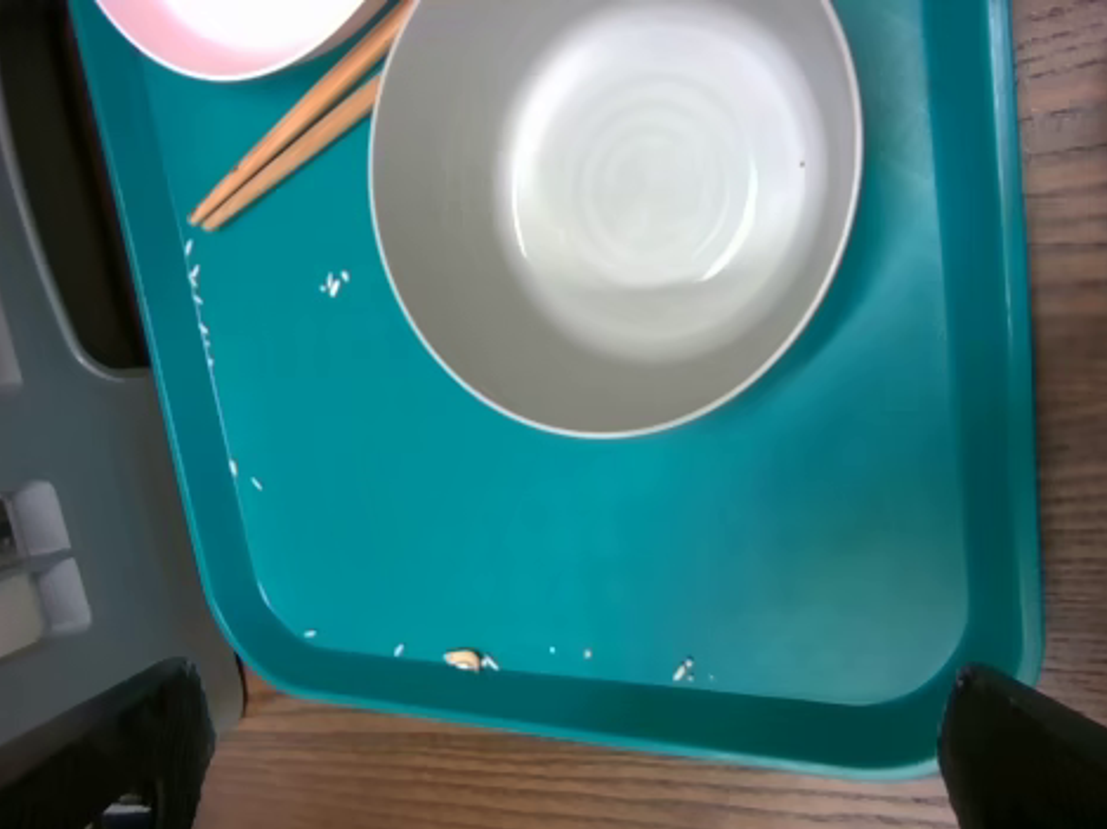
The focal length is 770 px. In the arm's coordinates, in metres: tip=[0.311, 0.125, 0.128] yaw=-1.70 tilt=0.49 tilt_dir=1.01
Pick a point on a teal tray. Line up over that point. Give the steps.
Teal tray: pixel (791, 544)
Where the gripper would land: (782, 451)
Error right in the image ≈ 0.004 m
Error up in the image ≈ -0.027 m
Image right, in the arm's axes = (cos(yaw), sin(yaw)) = (cos(-1.70), sin(-1.70)) = (-0.129, -0.992)
Image up, in the arm's axes = (-sin(yaw), cos(yaw)) = (0.992, -0.129)
Move = error right × image right + error up × image up = 0.004 × (-0.129, -0.992) + (-0.027) × (0.992, -0.129) = (-0.027, 0.000) m
New position = tip + move = (0.311, 0.125) + (-0.027, 0.000) = (0.284, 0.125) m
Distance to move = √((-0.027)² + 0.000²) = 0.027 m
Already lined up (within 0.02 m)? 0.027 ≥ 0.02, so no
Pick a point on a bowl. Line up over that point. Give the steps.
Bowl: pixel (617, 142)
Where the gripper would land: (782, 451)
Error right in the image ≈ -0.051 m
Error up in the image ≈ 0.082 m
Image right, in the arm's axes = (cos(yaw), sin(yaw)) = (cos(-1.70), sin(-1.70)) = (-0.129, -0.992)
Image up, in the arm's axes = (-sin(yaw), cos(yaw)) = (0.992, -0.129)
Move = error right × image right + error up × image up = -0.051 × (-0.129, -0.992) + 0.082 × (0.992, -0.129) = (0.088, 0.040) m
New position = tip + move = (0.311, 0.125) + (0.088, 0.040) = (0.399, 0.165) m
Distance to move = √(0.088² + 0.040²) = 0.097 m
Already lined up (within 0.02 m)? 0.097 ≥ 0.02, so no
